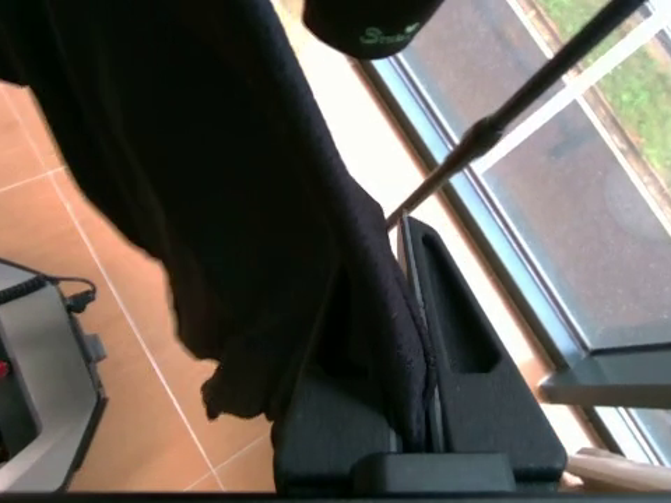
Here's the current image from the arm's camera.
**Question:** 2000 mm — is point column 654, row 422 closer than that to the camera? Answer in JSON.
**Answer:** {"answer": true}

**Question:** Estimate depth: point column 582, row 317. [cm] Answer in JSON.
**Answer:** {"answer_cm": 137.4}

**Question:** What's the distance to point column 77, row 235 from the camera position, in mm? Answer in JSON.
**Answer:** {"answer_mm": 1087}

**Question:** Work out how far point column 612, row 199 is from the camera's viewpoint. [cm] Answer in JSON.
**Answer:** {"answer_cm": 112.8}

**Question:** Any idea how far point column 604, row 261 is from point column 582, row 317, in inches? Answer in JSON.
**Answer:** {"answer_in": 9.2}

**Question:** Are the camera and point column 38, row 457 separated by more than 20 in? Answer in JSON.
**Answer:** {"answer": true}

